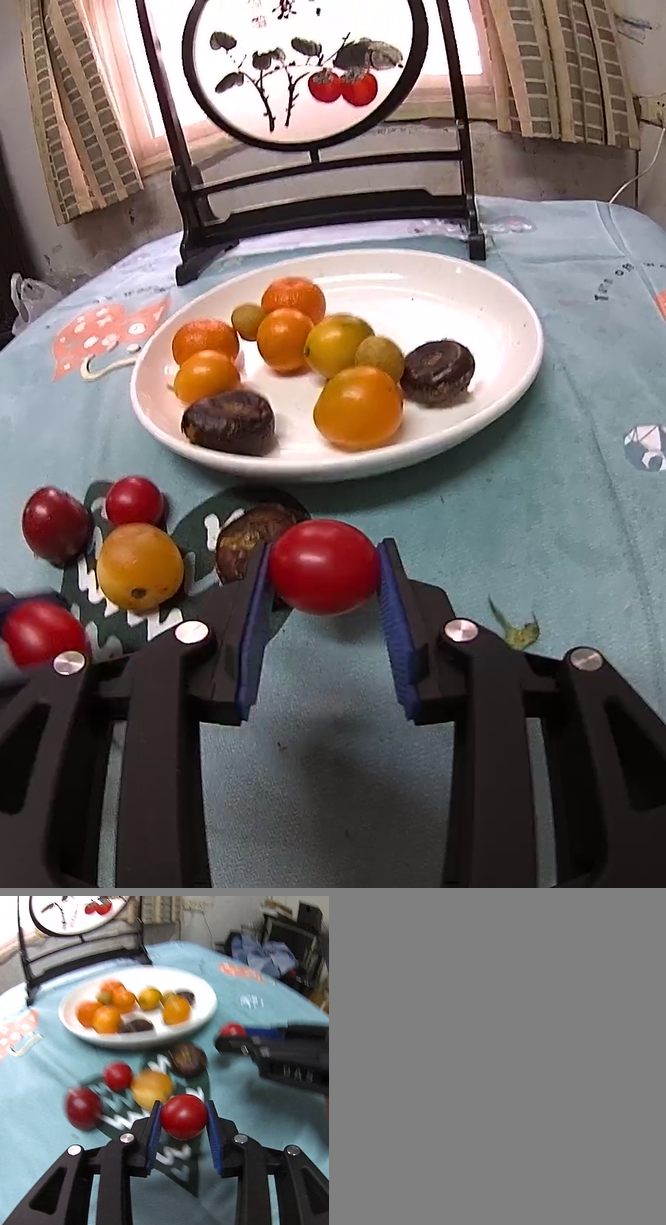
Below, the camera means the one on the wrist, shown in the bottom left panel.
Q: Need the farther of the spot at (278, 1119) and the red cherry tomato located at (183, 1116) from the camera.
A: The spot at (278, 1119).
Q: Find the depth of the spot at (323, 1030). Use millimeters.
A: ~107 mm.
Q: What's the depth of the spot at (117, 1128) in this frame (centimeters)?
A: ~15.4 cm.
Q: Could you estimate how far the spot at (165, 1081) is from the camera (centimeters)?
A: ~15.9 cm.
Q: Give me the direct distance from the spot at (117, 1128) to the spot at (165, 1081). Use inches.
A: ~2.5 in.
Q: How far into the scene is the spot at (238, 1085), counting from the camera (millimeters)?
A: ~183 mm.
